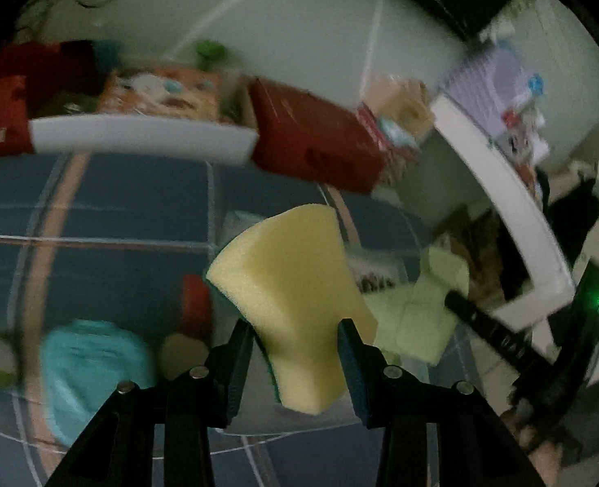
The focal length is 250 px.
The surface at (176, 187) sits 28.3 cm from the camera.
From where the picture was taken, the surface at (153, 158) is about 28.9 cm away.
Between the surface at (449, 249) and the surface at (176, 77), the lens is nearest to the surface at (176, 77).
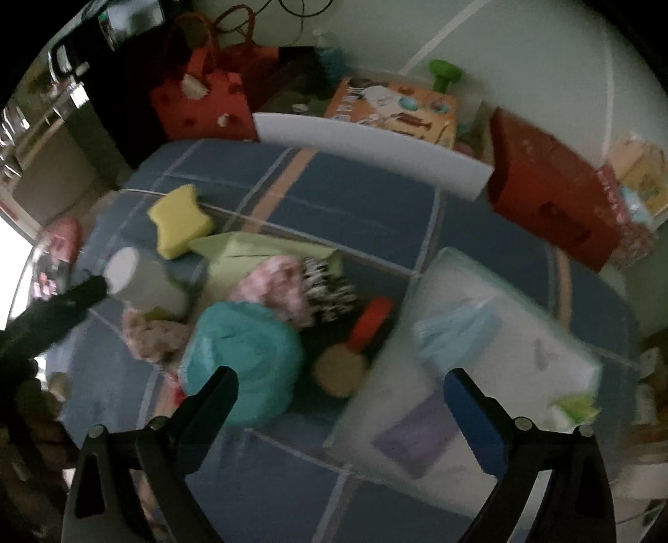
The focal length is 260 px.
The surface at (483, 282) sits 24.6 cm from the camera.
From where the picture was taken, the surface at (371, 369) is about 20.9 cm away.
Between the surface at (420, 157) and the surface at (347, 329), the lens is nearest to the surface at (347, 329).
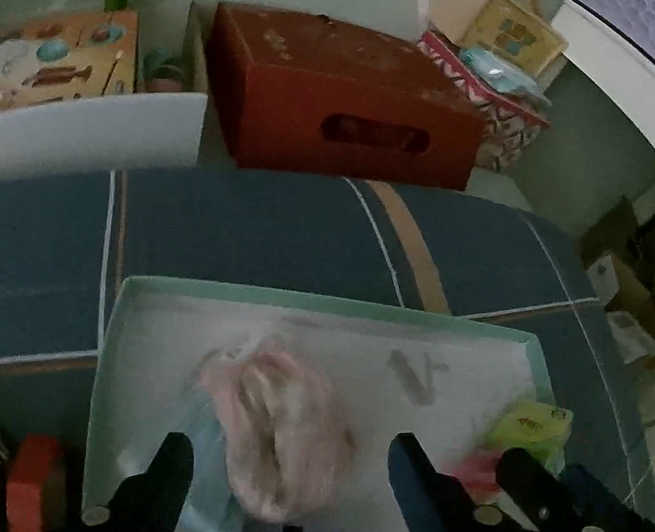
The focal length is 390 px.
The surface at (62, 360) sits 16.4 cm from the camera.
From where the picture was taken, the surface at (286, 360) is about 15.7 cm away.
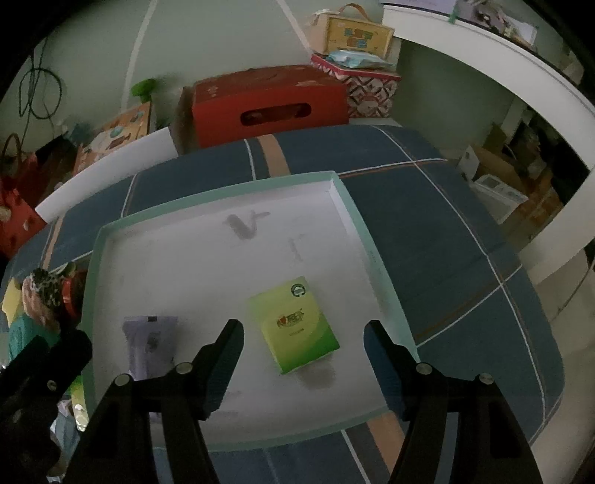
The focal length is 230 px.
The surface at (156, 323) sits 15.0 cm from the camera.
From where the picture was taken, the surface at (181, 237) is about 21.6 cm away.
